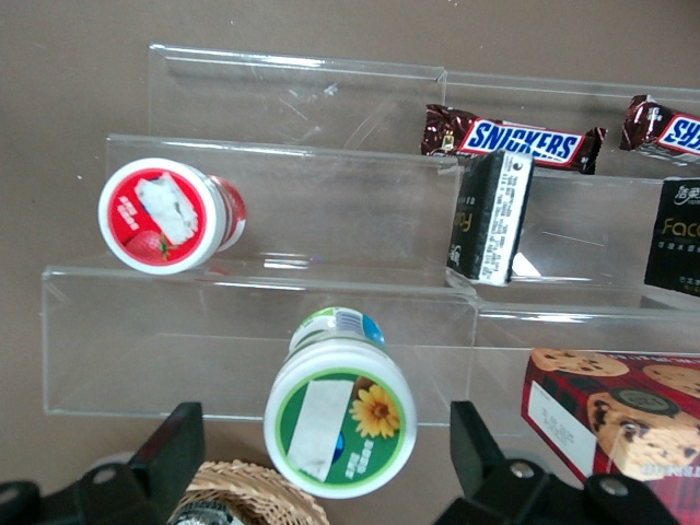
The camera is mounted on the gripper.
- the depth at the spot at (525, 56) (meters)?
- about 0.363 m
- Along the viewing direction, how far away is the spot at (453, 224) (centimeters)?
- about 27.7 cm
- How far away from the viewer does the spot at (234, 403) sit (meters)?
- about 0.231 m
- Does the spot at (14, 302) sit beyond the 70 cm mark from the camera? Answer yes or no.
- no
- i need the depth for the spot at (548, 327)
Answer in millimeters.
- about 236 mm
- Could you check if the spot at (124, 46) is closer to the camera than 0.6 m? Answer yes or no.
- yes
